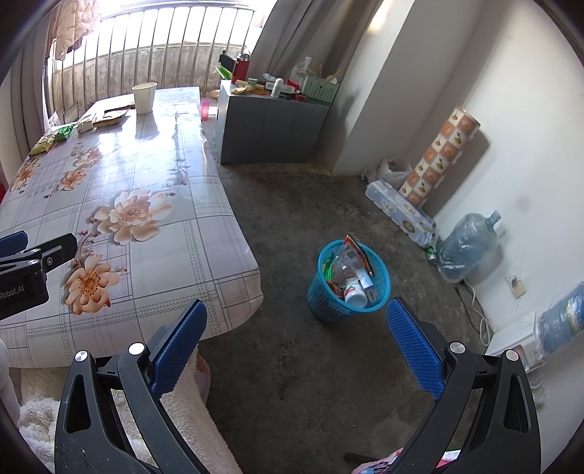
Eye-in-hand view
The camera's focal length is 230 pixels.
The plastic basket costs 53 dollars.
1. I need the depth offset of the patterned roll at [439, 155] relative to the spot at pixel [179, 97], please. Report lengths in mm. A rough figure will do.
The patterned roll at [439, 155] is farther by 383 millimetres.
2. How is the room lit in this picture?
Daylight from a window
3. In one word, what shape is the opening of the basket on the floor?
Round
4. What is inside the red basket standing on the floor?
The basket on the floor is blue, not red, and it holds bottles and other items.
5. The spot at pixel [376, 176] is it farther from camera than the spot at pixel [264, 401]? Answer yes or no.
Yes
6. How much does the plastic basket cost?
The plastic basket costs 53 dollars.
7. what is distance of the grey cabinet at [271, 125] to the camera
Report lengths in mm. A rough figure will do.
About 1042 millimetres from the camera.
